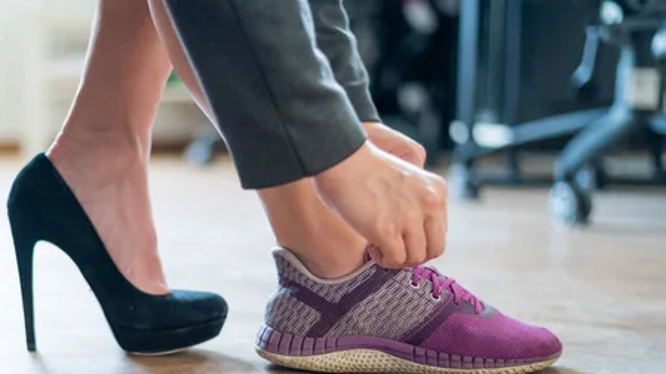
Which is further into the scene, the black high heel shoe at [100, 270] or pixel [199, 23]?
the black high heel shoe at [100, 270]
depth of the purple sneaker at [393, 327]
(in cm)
142.6 cm
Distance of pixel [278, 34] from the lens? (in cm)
120.9 cm
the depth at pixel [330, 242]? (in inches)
56.2 in
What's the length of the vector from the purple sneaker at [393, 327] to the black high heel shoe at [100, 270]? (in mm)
278 mm
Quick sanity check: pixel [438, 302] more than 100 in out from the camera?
no
